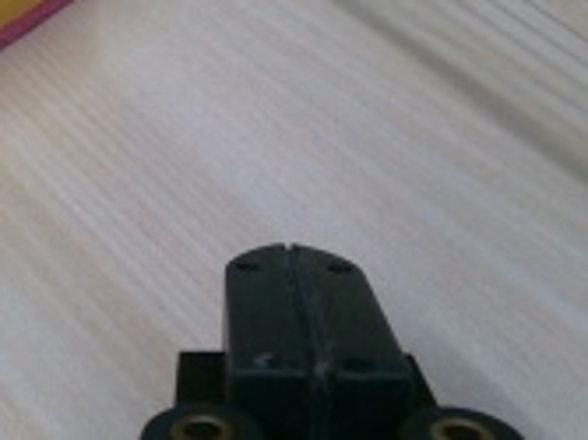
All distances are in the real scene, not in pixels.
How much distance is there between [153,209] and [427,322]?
0.058 metres

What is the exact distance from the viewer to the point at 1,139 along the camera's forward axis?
0.161 metres

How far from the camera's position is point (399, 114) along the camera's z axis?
16.3 cm

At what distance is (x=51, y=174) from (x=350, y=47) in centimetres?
7.0

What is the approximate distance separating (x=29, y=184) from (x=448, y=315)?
8.8cm

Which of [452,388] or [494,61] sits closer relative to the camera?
[452,388]

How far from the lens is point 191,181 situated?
0.156 metres

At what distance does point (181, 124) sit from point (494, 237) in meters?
0.067

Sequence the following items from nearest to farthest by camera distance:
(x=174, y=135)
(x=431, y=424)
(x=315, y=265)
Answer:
(x=431, y=424) → (x=315, y=265) → (x=174, y=135)

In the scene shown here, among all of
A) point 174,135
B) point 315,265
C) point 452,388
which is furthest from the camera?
point 174,135

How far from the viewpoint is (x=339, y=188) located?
0.156 m

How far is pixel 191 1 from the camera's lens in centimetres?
17.6

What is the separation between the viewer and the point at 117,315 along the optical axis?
144mm

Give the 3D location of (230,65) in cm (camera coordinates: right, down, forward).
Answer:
(-1.4, -3.4, 16.9)

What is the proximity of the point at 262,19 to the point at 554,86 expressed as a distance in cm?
6.4

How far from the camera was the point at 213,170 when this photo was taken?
0.157 m

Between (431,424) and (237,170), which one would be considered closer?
(431,424)

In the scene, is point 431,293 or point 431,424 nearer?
point 431,424

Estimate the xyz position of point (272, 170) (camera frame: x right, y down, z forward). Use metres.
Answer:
(-0.005, -0.010, 0.157)

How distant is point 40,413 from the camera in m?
0.136

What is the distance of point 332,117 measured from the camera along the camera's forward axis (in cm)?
16.3

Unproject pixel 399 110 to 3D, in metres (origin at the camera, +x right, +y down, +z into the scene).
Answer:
(0.021, -0.023, 0.163)
